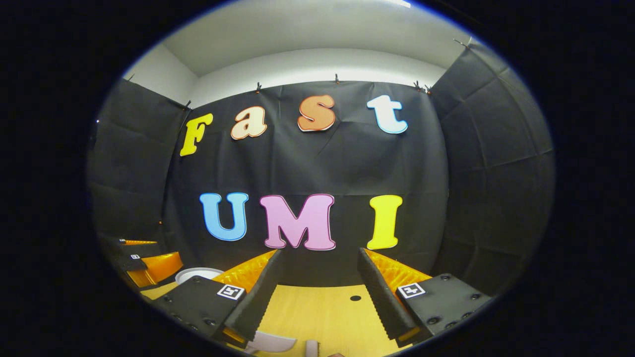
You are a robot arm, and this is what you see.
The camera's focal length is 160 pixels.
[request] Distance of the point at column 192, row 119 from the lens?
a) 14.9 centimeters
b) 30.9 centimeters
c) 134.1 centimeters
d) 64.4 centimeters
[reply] d) 64.4 centimeters
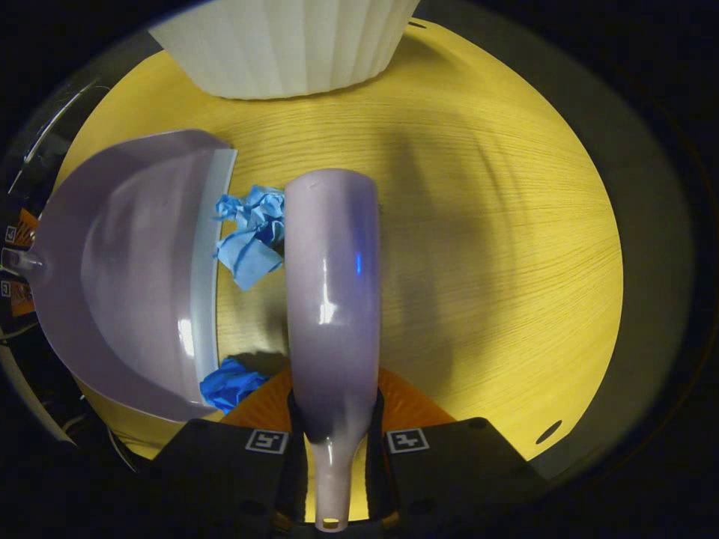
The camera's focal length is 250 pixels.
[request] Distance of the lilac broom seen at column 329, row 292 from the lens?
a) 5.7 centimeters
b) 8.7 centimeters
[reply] b) 8.7 centimeters
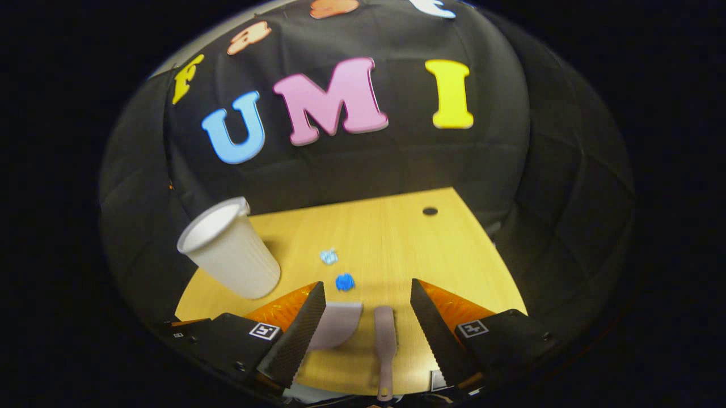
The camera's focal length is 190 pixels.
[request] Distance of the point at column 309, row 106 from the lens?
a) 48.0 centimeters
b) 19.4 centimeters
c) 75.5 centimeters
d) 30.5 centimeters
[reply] a) 48.0 centimeters
